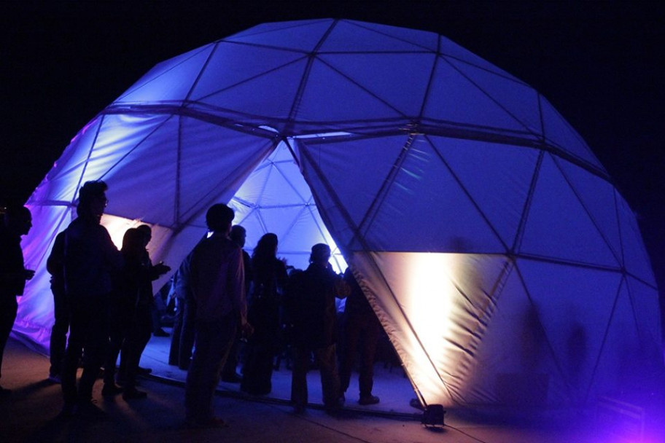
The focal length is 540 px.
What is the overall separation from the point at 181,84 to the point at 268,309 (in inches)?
172

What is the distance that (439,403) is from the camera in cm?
661

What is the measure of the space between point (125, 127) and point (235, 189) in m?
2.37

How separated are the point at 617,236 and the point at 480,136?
10.1 feet

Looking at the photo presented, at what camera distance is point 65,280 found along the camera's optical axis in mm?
5133

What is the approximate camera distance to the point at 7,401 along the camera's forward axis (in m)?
5.45

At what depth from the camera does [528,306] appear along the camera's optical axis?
282 inches

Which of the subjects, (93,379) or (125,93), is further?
(125,93)

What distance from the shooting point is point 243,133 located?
8039 mm

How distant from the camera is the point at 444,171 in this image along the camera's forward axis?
756 cm

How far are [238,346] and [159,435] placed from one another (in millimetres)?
3630

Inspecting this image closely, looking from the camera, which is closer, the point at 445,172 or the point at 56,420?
the point at 56,420

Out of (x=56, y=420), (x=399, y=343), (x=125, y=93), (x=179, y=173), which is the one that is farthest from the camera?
(x=125, y=93)

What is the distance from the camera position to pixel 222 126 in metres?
8.14

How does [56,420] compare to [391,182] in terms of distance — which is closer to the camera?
[56,420]

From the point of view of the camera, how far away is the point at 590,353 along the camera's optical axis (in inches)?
298

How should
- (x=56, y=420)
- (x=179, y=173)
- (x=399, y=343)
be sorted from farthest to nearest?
(x=179, y=173) → (x=399, y=343) → (x=56, y=420)

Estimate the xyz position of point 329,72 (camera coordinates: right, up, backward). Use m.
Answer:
(-0.05, 2.40, -8.67)

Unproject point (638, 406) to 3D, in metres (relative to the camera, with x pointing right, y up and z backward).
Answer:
(3.44, -2.08, -6.08)

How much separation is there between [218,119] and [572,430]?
6.30m

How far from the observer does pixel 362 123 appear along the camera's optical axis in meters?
7.84

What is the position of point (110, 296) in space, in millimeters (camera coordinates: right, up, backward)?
(-2389, -812, -5809)

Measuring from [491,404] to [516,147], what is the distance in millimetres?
3832
